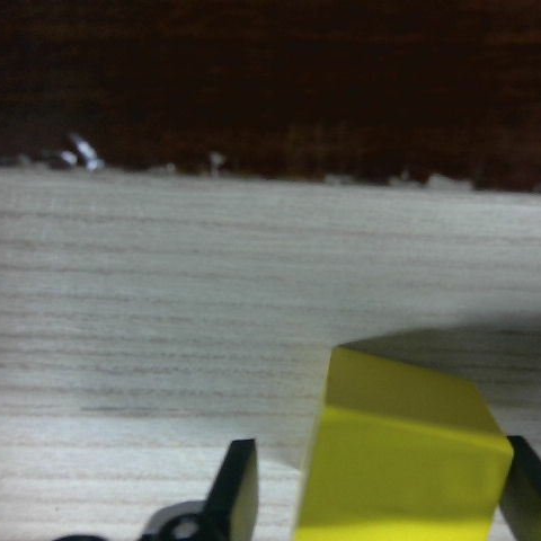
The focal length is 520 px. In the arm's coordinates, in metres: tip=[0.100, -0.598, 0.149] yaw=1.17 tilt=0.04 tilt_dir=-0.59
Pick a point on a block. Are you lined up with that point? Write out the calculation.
Block: pixel (405, 455)
Where the gripper would land: (374, 459)
Error right in the image ≈ 0.006 m
Error up in the image ≈ 0.017 m
Image right, in the arm's axes = (cos(yaw), sin(yaw)) = (cos(1.17), sin(1.17)) = (0.390, 0.921)
Image up, in the arm's axes = (-sin(yaw), cos(yaw)) = (-0.921, 0.390)
Move = error right × image right + error up × image up = 0.006 × (0.390, 0.921) + 0.017 × (-0.921, 0.390) = (-0.013, 0.012) m
Goal = tip + move = (0.100, -0.598) + (-0.013, 0.012) = (0.087, -0.586) m
Distance to move = √((-0.013)² + 0.012²) = 0.018 m
Lined up (within 0.02 m)? 0.018 < 0.02, so yes
